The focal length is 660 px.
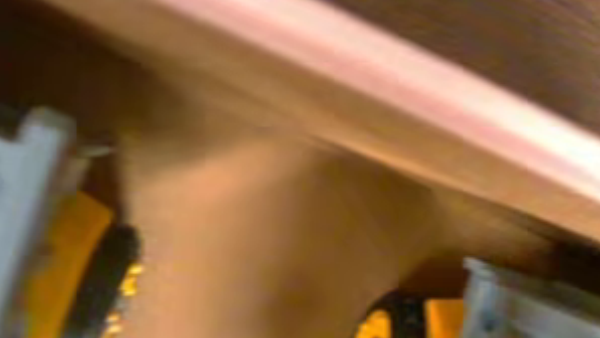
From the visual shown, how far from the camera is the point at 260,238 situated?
0.146 metres

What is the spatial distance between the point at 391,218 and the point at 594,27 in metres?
0.067

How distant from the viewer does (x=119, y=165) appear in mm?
141

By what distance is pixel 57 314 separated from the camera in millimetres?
105

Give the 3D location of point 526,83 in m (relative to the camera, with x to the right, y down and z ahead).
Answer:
(0.054, -0.020, 0.155)

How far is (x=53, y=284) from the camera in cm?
10.5

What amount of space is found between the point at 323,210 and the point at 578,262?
0.064m

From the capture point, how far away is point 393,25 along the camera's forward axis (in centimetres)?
15.0

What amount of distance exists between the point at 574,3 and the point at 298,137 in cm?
7.3

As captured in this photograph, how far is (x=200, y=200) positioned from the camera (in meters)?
0.144

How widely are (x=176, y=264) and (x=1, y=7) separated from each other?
63 mm

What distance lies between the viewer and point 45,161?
0.079 metres

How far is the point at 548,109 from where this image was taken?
0.156m

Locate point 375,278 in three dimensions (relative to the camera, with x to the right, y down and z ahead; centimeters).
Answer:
(1.8, 2.5, 14.9)

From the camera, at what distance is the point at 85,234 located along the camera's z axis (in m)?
0.112

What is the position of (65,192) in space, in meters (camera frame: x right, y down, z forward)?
(-0.034, 0.004, 0.096)

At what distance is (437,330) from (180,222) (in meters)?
0.061
